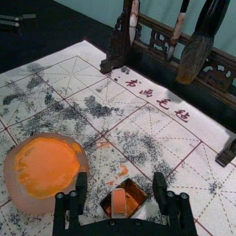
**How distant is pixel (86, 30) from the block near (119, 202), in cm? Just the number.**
46.4

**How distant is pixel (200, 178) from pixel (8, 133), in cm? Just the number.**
26.3

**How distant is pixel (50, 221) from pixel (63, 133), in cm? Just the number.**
11.5

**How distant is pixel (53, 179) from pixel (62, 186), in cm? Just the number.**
1.4

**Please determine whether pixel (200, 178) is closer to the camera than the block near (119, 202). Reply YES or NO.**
NO

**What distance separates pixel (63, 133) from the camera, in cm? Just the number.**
27.5

